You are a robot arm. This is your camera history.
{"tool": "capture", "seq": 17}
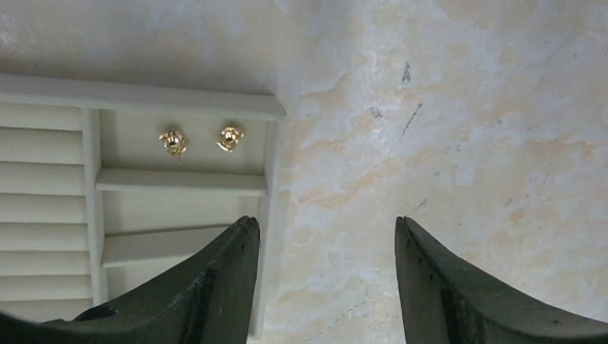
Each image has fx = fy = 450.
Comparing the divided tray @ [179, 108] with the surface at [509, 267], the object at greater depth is the surface at [509, 267].
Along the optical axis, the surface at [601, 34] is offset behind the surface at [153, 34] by 0.041 meters.
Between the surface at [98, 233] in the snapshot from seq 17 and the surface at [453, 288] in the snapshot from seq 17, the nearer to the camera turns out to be the surface at [453, 288] in the snapshot from seq 17.
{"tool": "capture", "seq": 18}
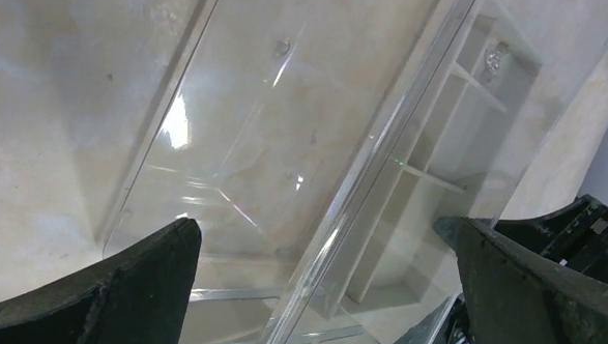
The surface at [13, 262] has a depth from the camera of 0.182 meters.
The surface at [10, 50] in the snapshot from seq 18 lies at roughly 0.148 meters from the camera.
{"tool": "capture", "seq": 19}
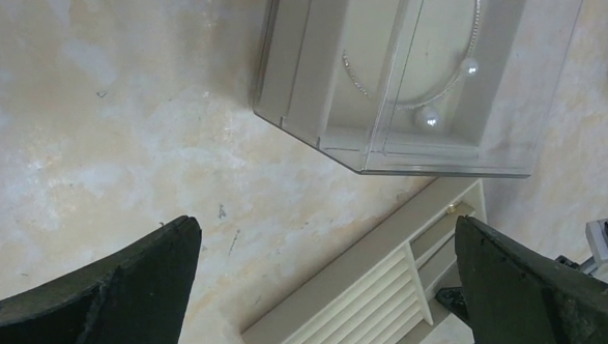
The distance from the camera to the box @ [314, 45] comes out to 0.213 meters.
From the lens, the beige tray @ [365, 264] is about 0.342 meters away.
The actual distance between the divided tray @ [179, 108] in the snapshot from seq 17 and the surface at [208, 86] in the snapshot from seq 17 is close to 0.029 meters.
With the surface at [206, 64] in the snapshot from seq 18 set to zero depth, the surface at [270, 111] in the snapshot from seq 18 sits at 0.035 meters.
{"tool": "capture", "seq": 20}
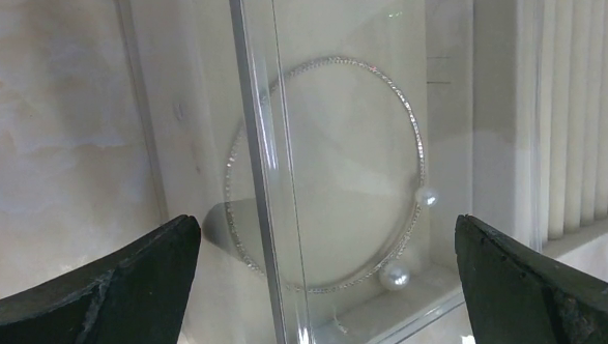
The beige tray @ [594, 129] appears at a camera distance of 0.248 meters.
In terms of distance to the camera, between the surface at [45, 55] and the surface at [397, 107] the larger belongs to the surface at [397, 107].
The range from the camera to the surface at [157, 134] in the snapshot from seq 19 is 0.239 meters.
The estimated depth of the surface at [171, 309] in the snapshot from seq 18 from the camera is 0.123 meters.
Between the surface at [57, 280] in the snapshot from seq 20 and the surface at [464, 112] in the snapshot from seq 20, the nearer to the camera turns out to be the surface at [57, 280] in the snapshot from seq 20.
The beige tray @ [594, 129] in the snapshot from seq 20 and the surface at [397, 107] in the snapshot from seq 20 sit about 0.125 meters from each other.
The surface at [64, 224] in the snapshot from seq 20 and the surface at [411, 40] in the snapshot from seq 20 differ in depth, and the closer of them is the surface at [64, 224] in the snapshot from seq 20.
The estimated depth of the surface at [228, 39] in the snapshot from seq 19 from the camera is 0.241 meters.
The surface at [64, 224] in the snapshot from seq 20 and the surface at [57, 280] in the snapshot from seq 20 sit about 0.099 meters from each other.
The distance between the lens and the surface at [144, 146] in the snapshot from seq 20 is 0.195 meters.
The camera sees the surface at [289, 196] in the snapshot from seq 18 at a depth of 0.269 meters.
